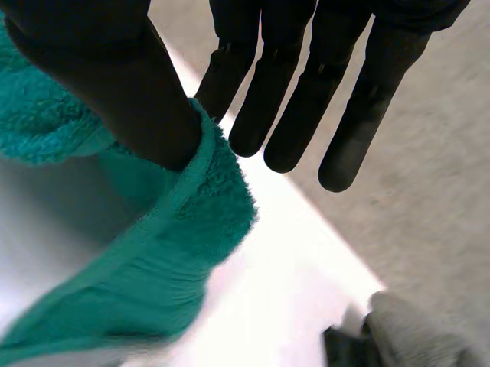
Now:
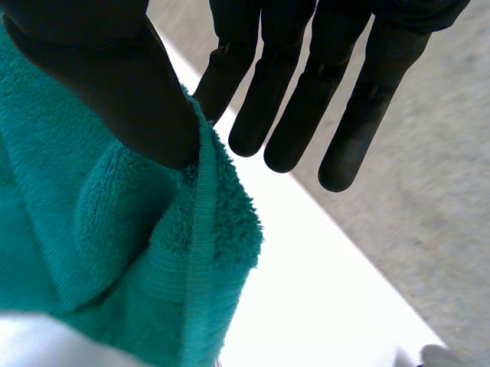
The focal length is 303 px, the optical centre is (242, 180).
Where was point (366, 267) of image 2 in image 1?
[323, 228]
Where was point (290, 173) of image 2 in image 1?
hidden
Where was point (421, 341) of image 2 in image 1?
hidden
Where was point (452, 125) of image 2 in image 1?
[410, 79]
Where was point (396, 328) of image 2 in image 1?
[349, 284]
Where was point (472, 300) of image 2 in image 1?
[424, 257]
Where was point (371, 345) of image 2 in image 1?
[322, 297]
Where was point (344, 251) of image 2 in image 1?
[301, 211]
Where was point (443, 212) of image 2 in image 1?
[400, 170]
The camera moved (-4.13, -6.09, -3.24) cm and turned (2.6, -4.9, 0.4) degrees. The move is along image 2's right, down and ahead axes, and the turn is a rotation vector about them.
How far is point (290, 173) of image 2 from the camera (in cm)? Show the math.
Same point in image 1: hidden, so can't triangulate
Depth by eye ~ 74.5 cm
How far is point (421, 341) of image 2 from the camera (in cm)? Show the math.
Same point in image 1: hidden, so can't triangulate
Depth by eye ~ 56.8 cm
